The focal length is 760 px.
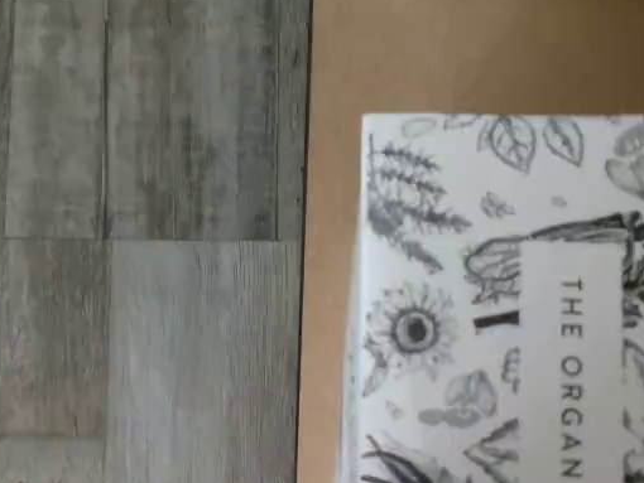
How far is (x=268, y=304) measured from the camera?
1.229ft

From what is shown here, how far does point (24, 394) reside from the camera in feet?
1.215

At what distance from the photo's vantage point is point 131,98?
386 millimetres

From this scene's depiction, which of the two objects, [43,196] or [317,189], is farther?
[43,196]

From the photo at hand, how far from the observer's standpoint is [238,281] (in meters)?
0.376

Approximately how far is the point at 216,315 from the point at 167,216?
5.6 cm

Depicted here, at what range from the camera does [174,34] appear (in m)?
0.390

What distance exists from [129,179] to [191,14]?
0.090 metres

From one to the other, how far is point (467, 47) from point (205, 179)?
0.145m

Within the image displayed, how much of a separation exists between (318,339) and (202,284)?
98 mm

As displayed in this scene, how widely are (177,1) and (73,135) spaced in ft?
0.281

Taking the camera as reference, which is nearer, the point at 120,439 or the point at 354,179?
the point at 354,179

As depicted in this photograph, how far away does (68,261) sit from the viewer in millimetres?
377

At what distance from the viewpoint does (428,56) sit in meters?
0.309

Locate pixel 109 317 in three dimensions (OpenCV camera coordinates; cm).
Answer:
(-10.5, 3.7, 37.4)

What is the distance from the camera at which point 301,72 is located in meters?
0.387

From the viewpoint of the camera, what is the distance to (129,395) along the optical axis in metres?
0.370

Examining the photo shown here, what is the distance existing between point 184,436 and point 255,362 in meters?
0.050

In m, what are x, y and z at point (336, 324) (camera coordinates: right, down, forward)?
(0.006, 0.033, 0.299)

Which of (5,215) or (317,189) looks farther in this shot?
(5,215)

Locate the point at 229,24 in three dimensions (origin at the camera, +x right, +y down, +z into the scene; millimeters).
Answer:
(-47, -110, 390)
